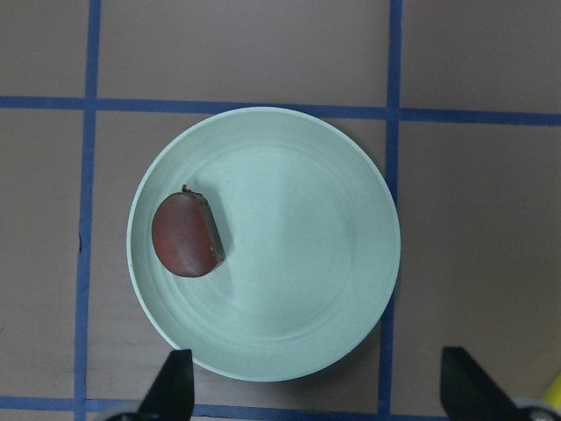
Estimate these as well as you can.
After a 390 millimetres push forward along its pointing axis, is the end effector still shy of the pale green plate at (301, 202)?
No
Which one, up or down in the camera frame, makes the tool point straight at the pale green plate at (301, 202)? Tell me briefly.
I'd say up.
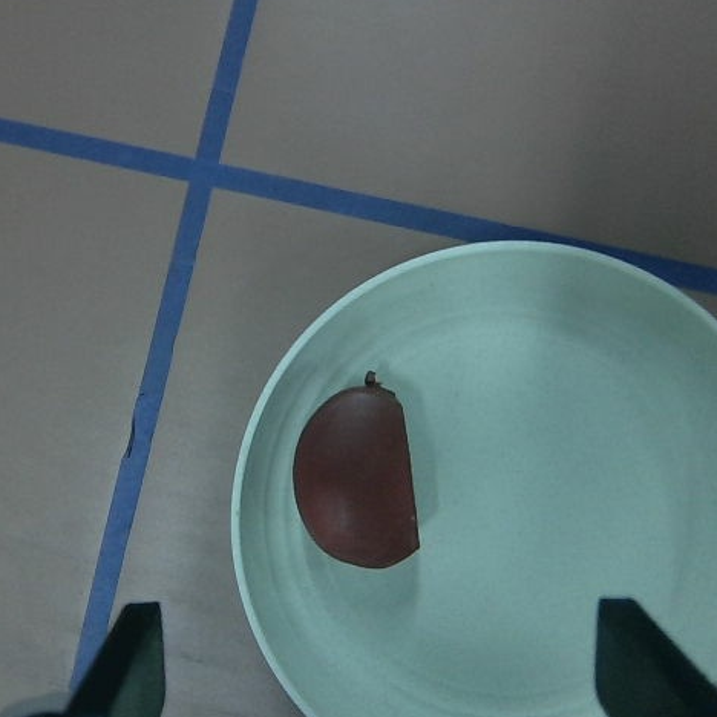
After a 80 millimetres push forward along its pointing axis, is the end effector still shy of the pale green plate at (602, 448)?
Yes
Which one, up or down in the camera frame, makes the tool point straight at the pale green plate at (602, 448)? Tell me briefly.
I'd say up.
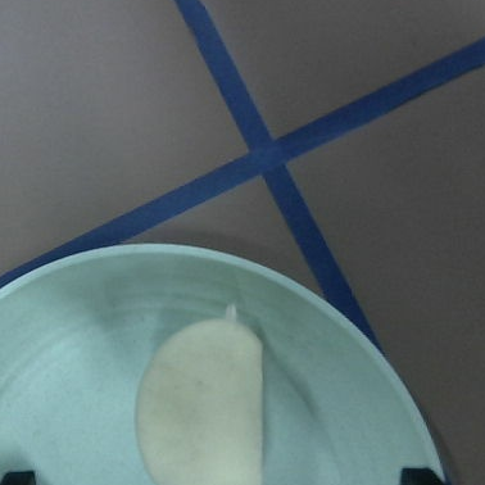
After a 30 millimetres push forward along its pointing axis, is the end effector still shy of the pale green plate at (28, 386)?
Yes
